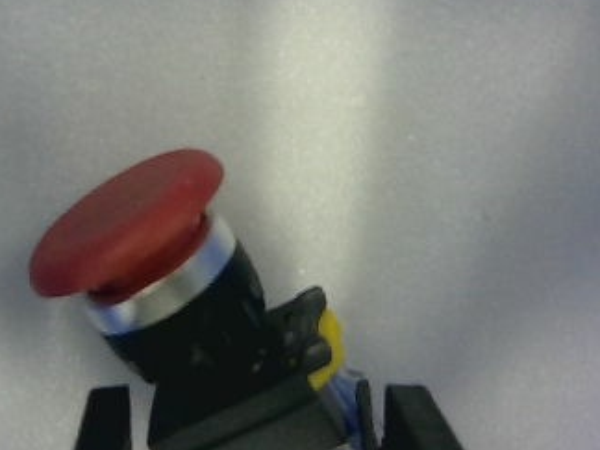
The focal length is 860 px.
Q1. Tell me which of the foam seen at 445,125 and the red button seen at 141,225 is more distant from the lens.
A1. The foam.

